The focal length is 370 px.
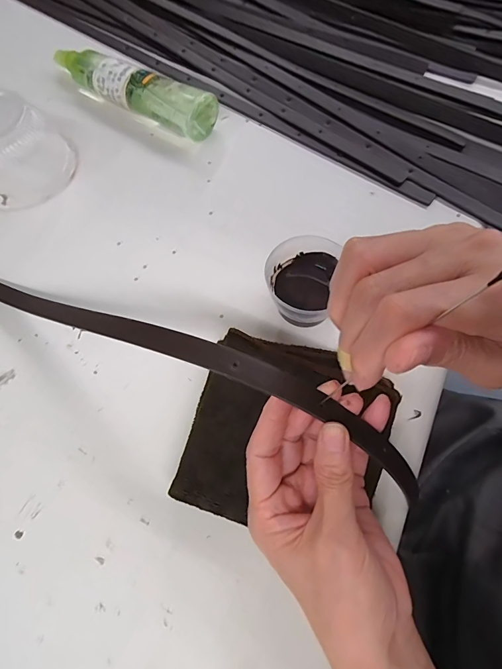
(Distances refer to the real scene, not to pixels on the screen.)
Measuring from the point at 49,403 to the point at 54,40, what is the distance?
48.6 centimetres

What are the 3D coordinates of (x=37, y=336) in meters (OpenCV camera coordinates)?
(-0.179, 0.001, 0.311)

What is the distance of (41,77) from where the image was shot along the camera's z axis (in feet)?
1.48

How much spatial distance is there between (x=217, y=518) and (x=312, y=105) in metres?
0.42

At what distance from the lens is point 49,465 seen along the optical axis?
0.27m

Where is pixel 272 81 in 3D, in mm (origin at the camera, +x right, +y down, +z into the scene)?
(25, -292, 429)

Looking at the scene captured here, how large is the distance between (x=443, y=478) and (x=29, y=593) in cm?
38.4

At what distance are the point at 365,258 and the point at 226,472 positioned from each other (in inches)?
6.43

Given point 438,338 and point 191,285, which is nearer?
point 438,338

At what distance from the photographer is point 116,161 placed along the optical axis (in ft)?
1.29

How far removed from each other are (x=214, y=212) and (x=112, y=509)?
269mm

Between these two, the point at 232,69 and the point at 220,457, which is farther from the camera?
the point at 232,69

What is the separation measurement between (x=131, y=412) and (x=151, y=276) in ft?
0.40

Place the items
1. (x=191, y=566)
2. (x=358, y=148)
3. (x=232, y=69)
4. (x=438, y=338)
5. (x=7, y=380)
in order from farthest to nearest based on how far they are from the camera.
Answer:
(x=232, y=69), (x=358, y=148), (x=7, y=380), (x=191, y=566), (x=438, y=338)

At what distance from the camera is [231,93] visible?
429 mm

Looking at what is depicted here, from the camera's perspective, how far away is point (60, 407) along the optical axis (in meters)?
0.29

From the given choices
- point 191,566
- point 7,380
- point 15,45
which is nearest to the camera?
point 191,566

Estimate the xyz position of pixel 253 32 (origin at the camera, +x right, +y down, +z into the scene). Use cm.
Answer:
(0.4, -37.4, 46.1)

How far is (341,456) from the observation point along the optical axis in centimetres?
19.4

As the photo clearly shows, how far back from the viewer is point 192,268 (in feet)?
1.10

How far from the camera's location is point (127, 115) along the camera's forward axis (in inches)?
16.49

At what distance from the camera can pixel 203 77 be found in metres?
0.44

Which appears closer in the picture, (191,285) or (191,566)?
(191,566)
